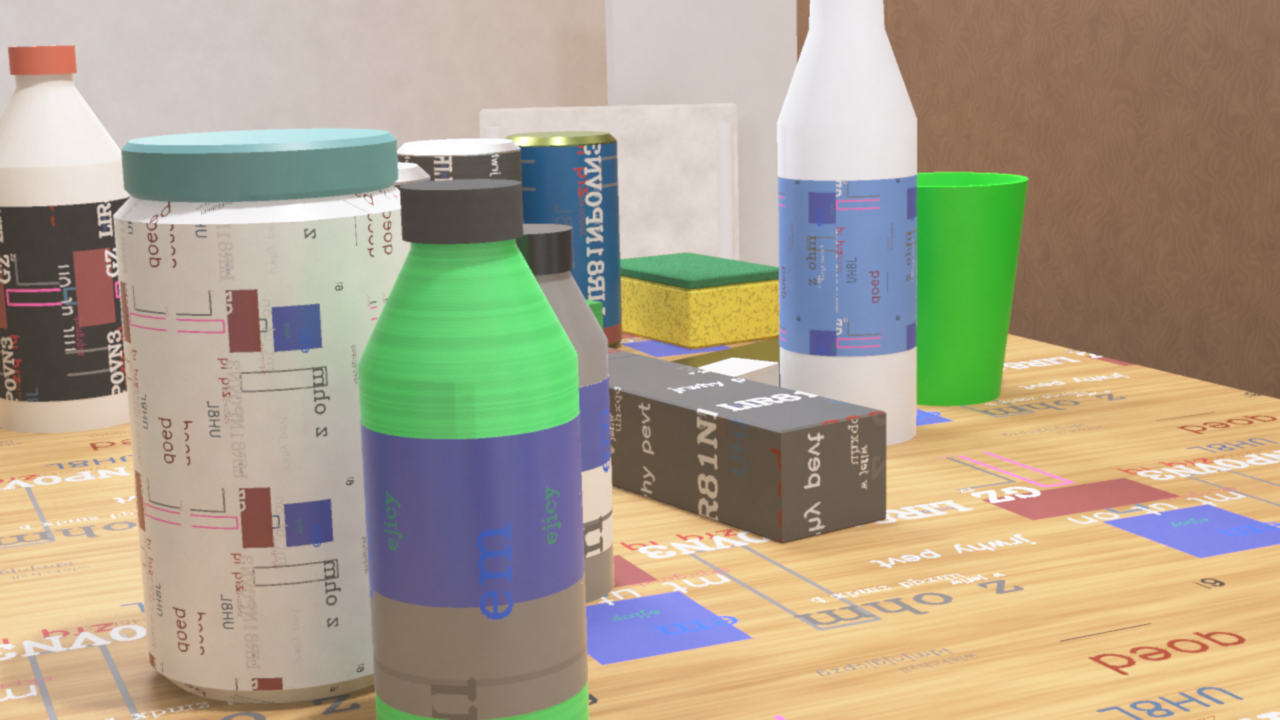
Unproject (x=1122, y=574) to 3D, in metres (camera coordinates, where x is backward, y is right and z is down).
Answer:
(-0.590, 0.158, 0.070)

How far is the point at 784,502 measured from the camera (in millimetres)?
631

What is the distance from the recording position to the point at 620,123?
115.26 inches

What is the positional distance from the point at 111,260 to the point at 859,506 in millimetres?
394

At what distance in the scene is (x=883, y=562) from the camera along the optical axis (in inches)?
23.99

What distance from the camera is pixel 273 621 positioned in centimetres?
48.4

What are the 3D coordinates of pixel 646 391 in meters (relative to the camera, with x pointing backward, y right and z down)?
(-0.699, 0.003, 0.012)

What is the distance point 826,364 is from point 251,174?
357 mm

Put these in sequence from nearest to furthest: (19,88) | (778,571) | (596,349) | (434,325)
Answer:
(434,325)
(596,349)
(778,571)
(19,88)

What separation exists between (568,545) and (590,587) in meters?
0.131

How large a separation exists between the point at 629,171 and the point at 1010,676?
2475 millimetres

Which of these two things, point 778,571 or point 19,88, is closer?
point 778,571

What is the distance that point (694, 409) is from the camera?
0.667 meters

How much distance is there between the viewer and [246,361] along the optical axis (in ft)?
1.546

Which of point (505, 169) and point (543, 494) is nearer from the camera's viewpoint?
point (543, 494)

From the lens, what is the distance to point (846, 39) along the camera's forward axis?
755 mm

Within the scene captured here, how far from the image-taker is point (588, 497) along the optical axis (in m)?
0.569
